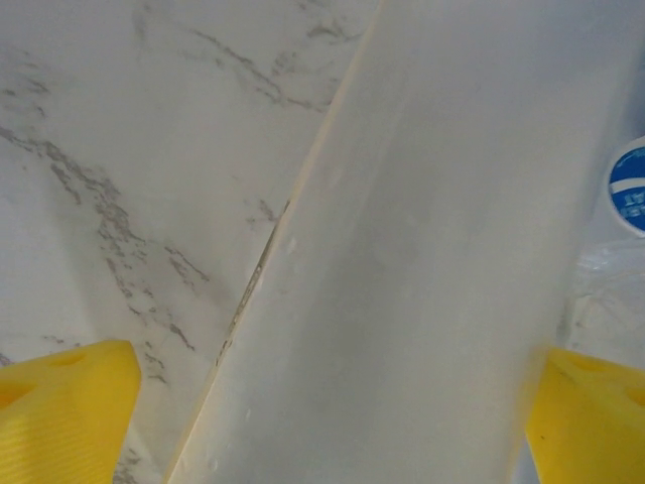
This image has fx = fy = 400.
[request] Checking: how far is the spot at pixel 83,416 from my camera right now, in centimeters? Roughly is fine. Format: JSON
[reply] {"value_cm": 8}
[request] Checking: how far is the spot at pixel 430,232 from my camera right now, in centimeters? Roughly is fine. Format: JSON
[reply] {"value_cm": 12}
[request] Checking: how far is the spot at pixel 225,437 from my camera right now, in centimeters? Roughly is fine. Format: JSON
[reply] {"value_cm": 11}
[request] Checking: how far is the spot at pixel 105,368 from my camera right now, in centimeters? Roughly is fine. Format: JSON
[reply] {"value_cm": 8}
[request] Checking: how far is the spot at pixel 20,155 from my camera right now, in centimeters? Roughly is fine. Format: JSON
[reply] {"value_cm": 10}
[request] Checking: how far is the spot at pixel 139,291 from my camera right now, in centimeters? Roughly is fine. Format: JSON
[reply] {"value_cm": 11}
